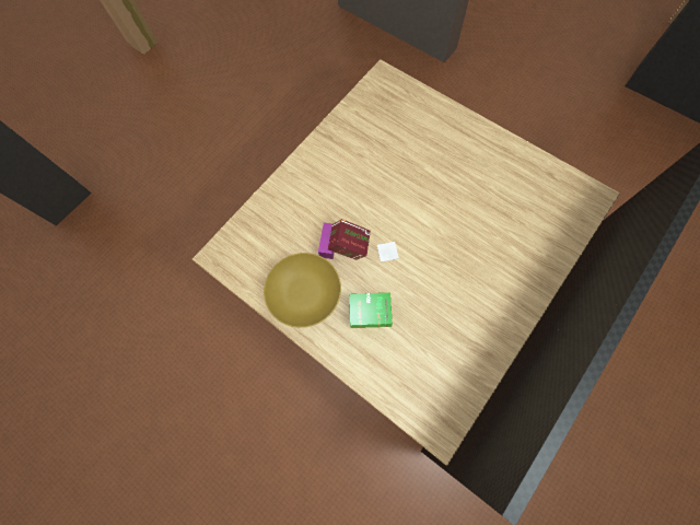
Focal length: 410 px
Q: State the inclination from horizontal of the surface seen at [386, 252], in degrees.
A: 0
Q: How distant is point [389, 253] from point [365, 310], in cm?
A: 16.8
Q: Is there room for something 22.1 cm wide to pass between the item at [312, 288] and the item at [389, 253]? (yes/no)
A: No
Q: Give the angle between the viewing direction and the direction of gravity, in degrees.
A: 20
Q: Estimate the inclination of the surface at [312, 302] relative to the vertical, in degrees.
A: 89
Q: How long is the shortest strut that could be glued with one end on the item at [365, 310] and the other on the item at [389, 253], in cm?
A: 8.9
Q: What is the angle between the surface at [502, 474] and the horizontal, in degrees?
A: 90
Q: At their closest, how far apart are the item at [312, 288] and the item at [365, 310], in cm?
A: 1.9
